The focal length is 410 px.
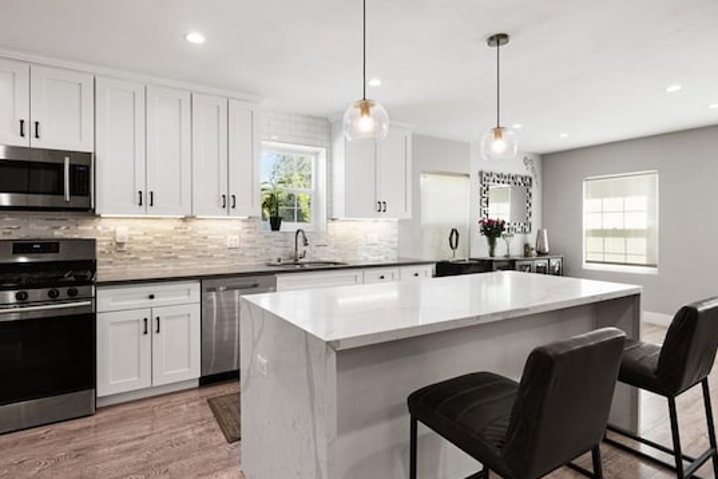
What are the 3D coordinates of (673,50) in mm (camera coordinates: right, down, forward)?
(2211, -1335, 2958)

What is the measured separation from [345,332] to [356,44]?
7.02ft

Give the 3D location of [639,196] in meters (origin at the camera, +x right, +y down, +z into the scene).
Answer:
(3.91, -0.61, 5.88)

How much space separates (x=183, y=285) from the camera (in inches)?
125

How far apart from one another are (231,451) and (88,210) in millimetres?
2111

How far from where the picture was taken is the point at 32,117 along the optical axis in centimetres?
285

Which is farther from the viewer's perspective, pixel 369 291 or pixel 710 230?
pixel 710 230

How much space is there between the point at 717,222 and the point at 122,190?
6460 millimetres

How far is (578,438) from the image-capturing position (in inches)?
54.5

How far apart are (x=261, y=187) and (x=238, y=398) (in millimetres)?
2012

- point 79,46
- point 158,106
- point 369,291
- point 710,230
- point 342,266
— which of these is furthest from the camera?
point 710,230

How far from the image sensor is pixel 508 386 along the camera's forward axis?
168 centimetres

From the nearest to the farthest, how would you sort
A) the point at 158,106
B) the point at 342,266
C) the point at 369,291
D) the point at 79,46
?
the point at 369,291 → the point at 79,46 → the point at 158,106 → the point at 342,266

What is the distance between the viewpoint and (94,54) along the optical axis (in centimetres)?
282

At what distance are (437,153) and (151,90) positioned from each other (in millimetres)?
3653

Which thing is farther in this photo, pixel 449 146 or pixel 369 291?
pixel 449 146

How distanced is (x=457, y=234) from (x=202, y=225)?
3512 mm

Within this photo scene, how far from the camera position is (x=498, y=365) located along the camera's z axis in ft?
7.16

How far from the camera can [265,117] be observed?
4.22 metres

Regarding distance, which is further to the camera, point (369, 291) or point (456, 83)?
point (456, 83)

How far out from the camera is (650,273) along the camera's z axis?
18.8 ft

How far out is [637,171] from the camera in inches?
229

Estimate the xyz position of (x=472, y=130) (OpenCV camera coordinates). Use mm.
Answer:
(1445, -1394, 5289)
